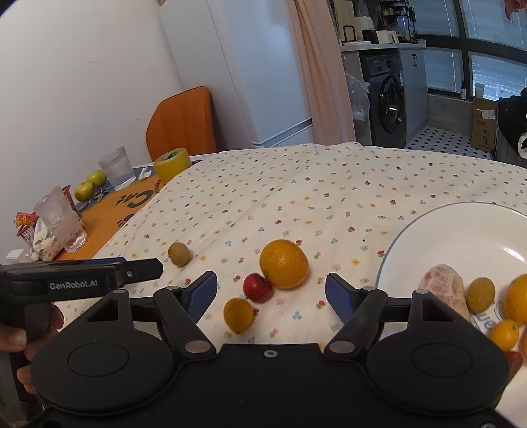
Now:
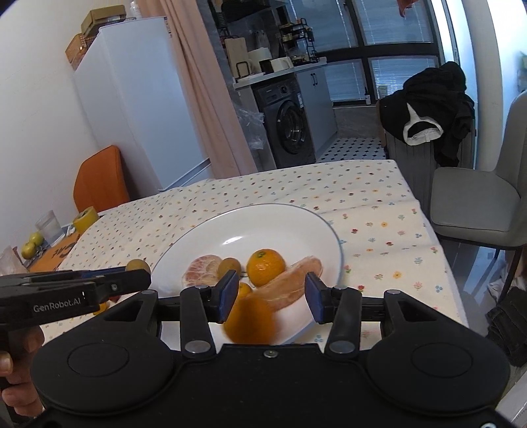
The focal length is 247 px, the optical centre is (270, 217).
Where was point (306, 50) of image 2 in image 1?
[407, 29]
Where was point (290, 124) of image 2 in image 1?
[388, 101]
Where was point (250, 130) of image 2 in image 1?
[354, 98]
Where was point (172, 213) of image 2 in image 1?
[322, 178]
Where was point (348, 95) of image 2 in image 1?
[444, 85]
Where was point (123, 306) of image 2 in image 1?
on the gripper
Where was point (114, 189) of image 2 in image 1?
[199, 135]
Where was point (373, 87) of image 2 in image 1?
[469, 83]
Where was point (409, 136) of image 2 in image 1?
[522, 147]
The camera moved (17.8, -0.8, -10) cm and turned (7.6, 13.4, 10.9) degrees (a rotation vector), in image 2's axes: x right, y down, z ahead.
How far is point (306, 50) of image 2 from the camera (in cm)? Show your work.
Match in image 1: (407, 29)
Lens distortion: too large to triangulate
Estimated depth ≈ 215.8 cm
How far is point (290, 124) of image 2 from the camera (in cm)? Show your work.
Match in image 1: (388, 101)
Lens distortion: too large to triangulate
Estimated depth ≈ 180.2 cm
